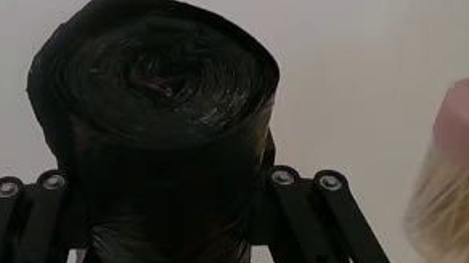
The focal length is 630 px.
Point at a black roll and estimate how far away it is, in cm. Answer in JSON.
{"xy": [151, 93], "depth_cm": 13.9}
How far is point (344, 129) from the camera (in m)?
0.47
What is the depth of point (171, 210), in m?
0.14
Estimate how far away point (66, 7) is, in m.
0.31
